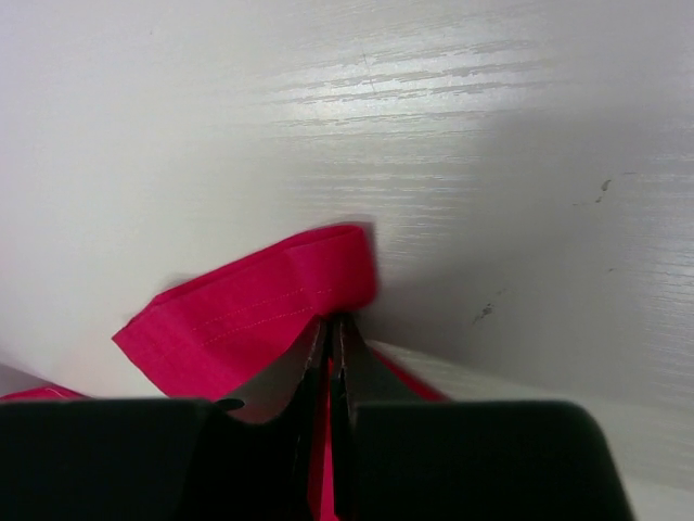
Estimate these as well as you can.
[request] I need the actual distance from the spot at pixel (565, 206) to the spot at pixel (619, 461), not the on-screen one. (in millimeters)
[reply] Roughly 80 mm.
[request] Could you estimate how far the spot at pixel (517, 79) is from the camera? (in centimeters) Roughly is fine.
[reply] Roughly 9 cm.
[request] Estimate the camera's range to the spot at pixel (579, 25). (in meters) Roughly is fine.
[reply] Roughly 0.08 m.
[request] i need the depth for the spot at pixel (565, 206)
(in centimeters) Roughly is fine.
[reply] Roughly 10 cm.
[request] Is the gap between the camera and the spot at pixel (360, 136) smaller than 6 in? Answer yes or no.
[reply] Yes.
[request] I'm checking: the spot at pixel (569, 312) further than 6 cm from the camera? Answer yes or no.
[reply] Yes.
